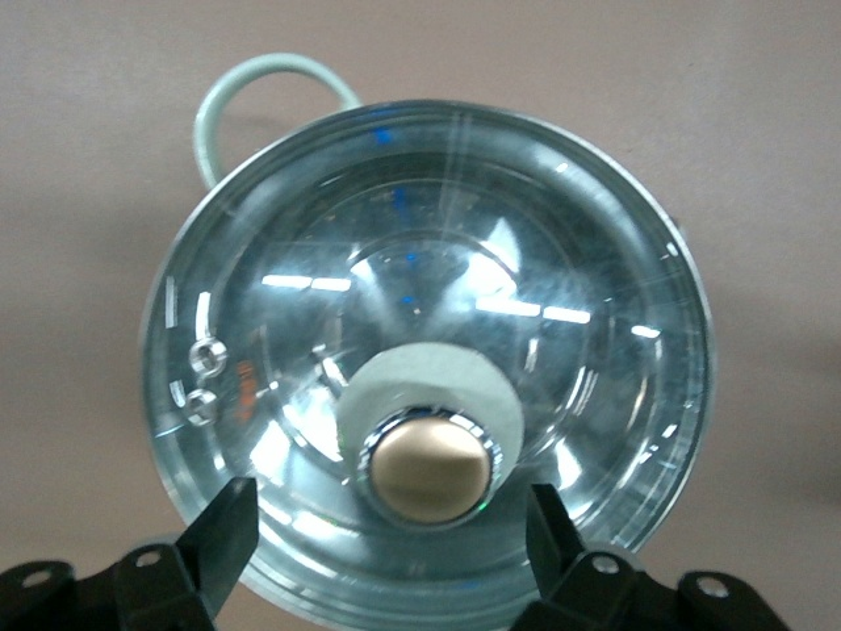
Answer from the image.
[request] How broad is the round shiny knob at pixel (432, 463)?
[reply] Probably around 3.5 centimetres.
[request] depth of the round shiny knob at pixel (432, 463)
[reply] The camera is 15.5 centimetres from the round shiny knob at pixel (432, 463).
